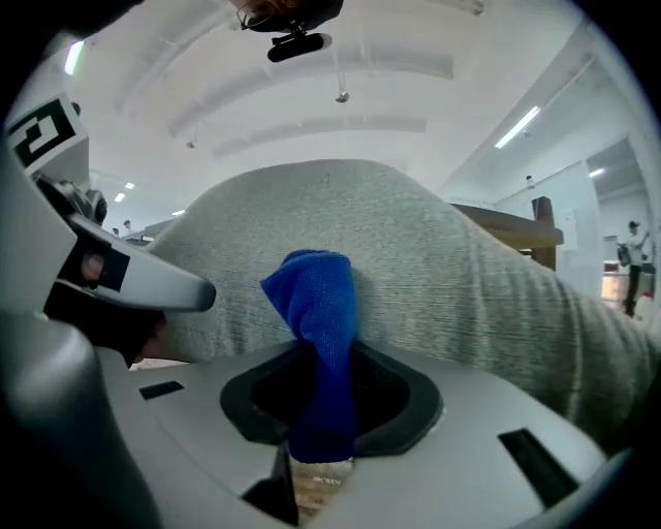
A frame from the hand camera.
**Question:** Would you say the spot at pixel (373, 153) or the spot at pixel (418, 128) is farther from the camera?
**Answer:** the spot at pixel (373, 153)

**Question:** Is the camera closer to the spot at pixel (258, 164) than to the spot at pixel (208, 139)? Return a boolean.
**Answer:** false

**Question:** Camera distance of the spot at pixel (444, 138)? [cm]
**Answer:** about 194 cm

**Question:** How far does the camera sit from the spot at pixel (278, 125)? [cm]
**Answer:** about 275 cm

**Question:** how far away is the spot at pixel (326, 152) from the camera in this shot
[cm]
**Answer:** about 368 cm

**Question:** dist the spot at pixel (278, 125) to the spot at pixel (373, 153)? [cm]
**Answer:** about 244 cm

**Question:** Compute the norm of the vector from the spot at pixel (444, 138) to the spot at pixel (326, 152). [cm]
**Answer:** about 284 cm

